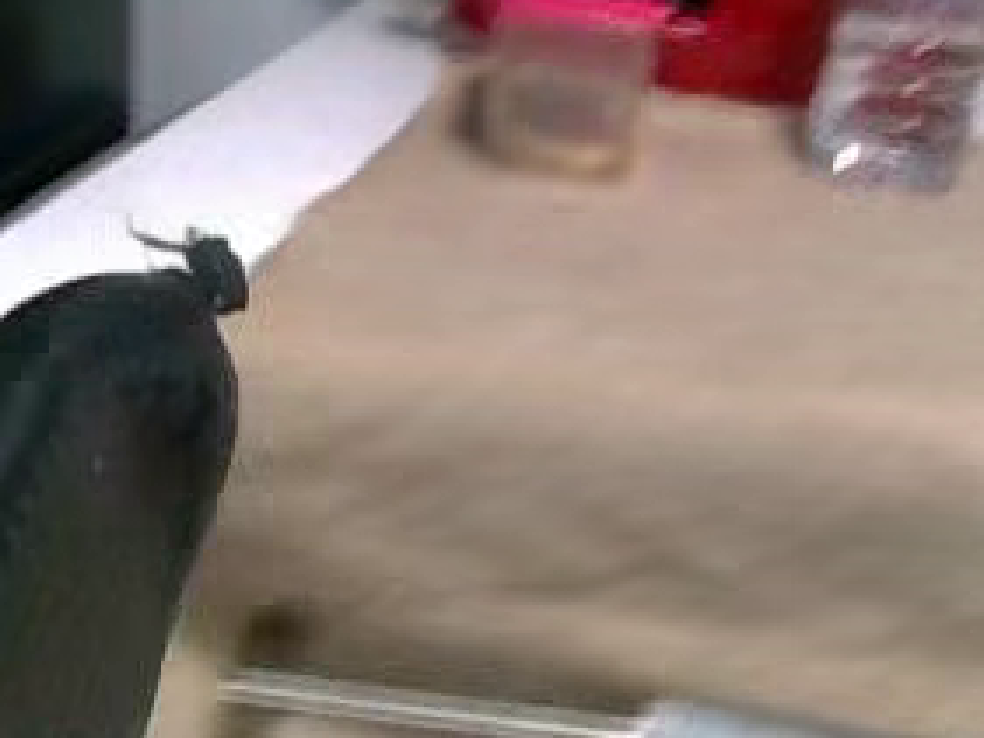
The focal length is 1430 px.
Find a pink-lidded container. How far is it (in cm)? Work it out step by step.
Pixel: (572, 26)
Endpoints: (489, 59), (649, 76)
Apparent span = √((649 − 489)² + (76 − 59)²) = 161 px
True span ≈ 5.7 cm
Distance = focal length × true span / apparent span = 1430 × 5.7 / 161 = 50.6 cm
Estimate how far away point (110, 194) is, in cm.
47.2
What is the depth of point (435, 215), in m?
0.464
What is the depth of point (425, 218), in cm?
46.0
